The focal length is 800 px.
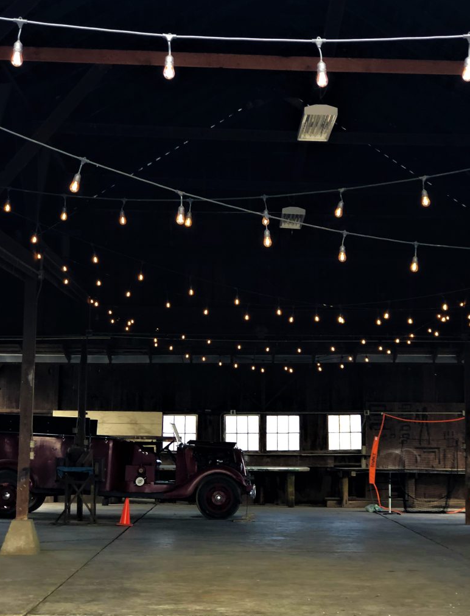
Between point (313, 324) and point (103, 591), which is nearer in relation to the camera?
point (103, 591)

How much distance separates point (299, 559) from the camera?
1062 centimetres

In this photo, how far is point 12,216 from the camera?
13.7 metres

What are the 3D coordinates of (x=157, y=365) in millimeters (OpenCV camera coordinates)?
(-2338, 1724, 24032)

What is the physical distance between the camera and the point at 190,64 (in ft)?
24.9

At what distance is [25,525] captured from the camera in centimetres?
1076

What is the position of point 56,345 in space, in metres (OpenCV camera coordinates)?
(-5.17, 1.08, 23.09)

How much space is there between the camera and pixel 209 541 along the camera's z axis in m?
12.7

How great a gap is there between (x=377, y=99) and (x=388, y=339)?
1027 cm

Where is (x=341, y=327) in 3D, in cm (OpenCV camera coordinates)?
(275, 50, 2056)

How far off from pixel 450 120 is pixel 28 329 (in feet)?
21.7

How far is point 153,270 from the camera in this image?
1836cm

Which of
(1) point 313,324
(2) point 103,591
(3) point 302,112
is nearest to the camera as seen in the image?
(2) point 103,591

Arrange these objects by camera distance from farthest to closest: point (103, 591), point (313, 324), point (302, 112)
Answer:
point (313, 324), point (302, 112), point (103, 591)

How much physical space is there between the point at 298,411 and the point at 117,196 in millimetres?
11885

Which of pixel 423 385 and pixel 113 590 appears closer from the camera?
pixel 113 590

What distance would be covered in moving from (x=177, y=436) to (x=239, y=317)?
4.24m

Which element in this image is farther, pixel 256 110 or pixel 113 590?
pixel 256 110

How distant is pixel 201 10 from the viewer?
9.13 meters

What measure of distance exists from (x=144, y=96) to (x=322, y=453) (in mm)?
14757

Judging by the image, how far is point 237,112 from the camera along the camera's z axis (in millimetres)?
11155

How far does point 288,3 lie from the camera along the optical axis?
9046mm

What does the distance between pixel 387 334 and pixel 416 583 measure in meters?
12.2
